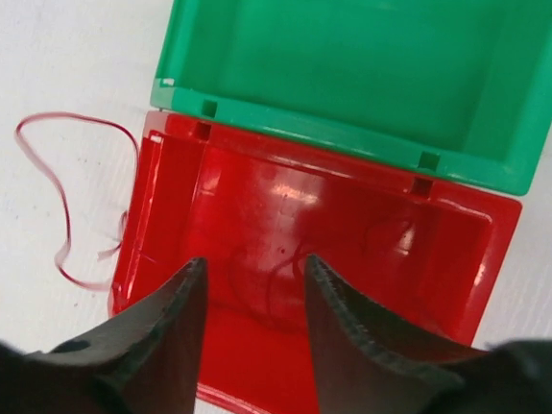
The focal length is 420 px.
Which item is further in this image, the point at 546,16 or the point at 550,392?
the point at 546,16

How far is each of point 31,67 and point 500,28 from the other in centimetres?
29.1

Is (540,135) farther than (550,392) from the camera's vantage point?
Yes

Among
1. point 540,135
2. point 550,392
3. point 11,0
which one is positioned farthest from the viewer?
point 11,0

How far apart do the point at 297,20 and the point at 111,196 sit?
0.161 m

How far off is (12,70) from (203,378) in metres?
0.250

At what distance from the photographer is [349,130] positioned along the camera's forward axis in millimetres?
168

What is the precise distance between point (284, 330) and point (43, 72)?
0.777ft

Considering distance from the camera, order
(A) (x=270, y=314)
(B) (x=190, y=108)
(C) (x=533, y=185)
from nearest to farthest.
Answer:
(B) (x=190, y=108), (C) (x=533, y=185), (A) (x=270, y=314)

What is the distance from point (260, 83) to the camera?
9.66 inches

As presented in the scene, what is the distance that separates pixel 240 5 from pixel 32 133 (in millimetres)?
170

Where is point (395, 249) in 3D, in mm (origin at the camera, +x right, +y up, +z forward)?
(65, -24, 231)

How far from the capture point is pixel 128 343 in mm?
73

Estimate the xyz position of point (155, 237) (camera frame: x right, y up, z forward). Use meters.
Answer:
(-0.069, -0.018, 0.232)

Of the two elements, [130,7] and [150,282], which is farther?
[130,7]

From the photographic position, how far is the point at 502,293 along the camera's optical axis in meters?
0.225

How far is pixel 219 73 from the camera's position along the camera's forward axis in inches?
9.64

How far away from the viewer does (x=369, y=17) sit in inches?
9.05

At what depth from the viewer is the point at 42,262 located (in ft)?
0.949

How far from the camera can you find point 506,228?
0.152m

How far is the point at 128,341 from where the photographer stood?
0.243 feet

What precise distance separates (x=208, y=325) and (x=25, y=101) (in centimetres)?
20.2

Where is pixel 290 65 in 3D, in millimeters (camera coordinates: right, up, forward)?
(8, 81, 241)
